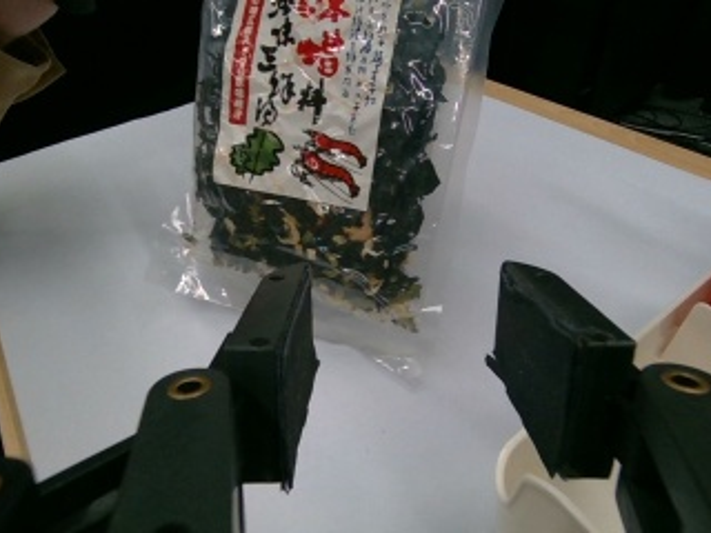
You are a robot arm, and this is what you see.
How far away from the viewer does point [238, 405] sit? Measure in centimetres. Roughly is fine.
I'd say 7 centimeters.
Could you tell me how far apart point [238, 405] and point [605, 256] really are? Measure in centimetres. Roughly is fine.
Looks like 33 centimeters.
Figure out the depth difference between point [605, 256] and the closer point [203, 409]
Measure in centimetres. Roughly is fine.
That's about 27 centimeters.
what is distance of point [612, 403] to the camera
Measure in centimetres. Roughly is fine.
Maybe 7 centimeters.
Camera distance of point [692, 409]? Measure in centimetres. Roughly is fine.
The depth is 6 centimeters.
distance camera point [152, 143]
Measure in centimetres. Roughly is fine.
It's roughly 51 centimeters from the lens.
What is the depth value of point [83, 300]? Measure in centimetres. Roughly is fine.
Depth: 34 centimeters.
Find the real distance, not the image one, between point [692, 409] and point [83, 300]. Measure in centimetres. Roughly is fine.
Estimated: 37 centimeters.
